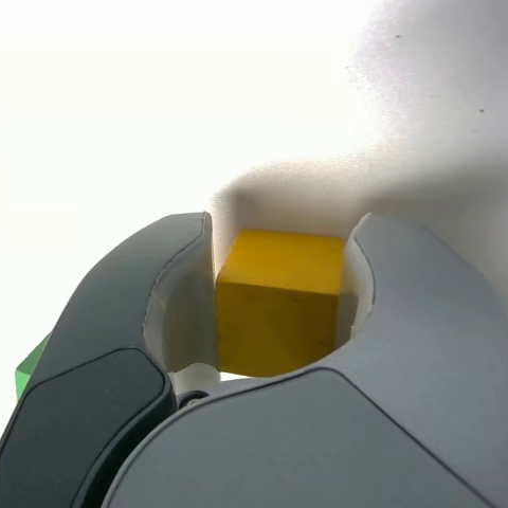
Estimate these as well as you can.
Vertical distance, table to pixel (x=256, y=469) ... 0.116m
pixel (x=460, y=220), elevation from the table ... 0.000m
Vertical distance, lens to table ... 0.148m
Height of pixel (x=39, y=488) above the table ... 0.123m
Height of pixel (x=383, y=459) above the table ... 0.111m
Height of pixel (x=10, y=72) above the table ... 0.000m
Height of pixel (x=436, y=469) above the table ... 0.111m
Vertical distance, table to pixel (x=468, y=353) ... 0.091m
